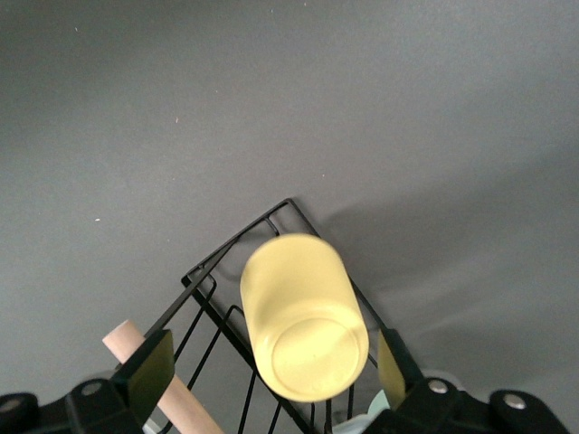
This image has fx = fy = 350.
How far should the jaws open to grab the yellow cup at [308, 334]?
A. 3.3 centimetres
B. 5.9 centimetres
B. 5.9 centimetres
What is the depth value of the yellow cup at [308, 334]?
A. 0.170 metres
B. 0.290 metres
A. 0.170 metres
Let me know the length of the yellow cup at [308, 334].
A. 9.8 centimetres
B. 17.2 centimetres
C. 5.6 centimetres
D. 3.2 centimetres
A. 9.8 centimetres
